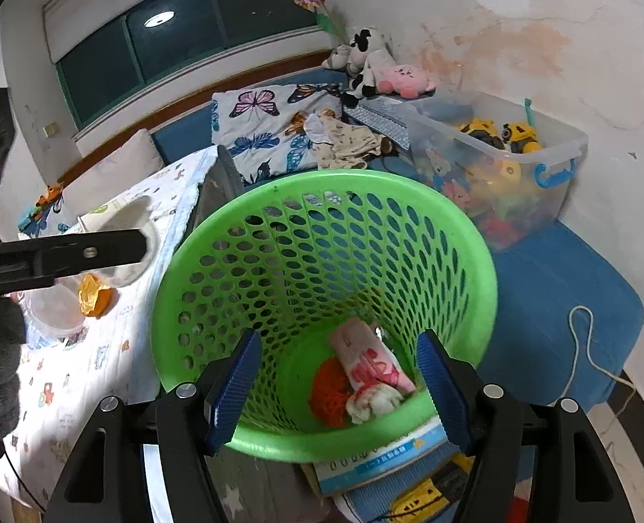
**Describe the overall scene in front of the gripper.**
A round plastic basket with many holes sits in the middle of a cluttered seating area, with a few crumpled items inside it. Around it are patterned fabrics, cushions, stuffed animals and a clear bin of toys. A dark window and a wall with worn, stained paint are in the background.

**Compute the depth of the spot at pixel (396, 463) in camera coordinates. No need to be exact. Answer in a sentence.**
The spot at pixel (396, 463) is at a depth of 28 cm.

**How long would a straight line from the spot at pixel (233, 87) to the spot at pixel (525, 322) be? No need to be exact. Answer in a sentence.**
The Euclidean distance from the spot at pixel (233, 87) to the spot at pixel (525, 322) measures 165 cm.

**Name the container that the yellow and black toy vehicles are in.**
The clear plastic bin

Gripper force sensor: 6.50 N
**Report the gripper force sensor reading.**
6.50 N

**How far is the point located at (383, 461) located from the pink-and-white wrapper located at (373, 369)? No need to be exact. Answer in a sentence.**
As the crow flies, the point located at (383, 461) to the pink-and-white wrapper located at (373, 369) is 12 cm.

